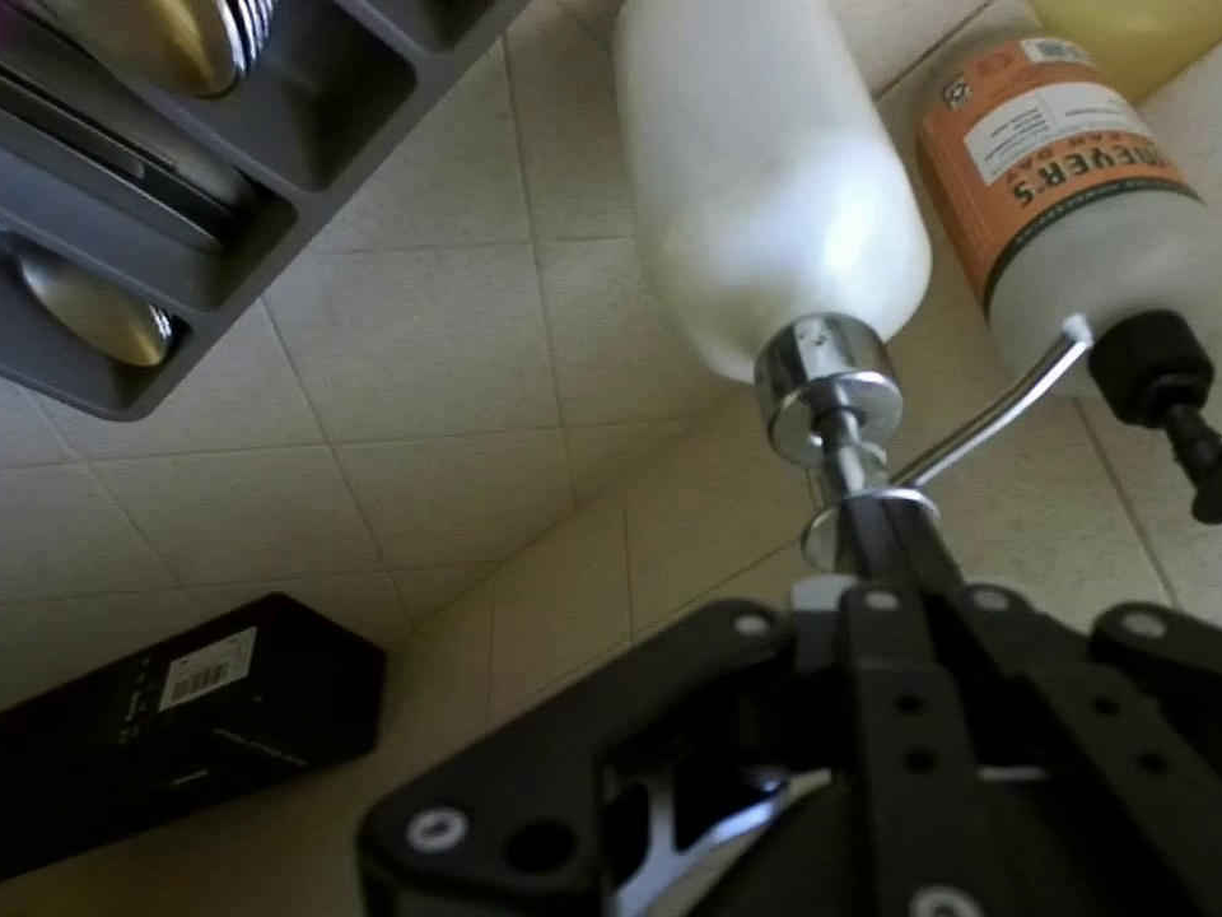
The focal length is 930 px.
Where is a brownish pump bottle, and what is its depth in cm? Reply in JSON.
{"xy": [1063, 167], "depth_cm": 26.2}
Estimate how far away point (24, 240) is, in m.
0.30
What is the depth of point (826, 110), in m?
0.21
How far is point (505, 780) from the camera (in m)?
0.09
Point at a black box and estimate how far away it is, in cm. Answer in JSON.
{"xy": [140, 753], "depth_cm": 49.9}
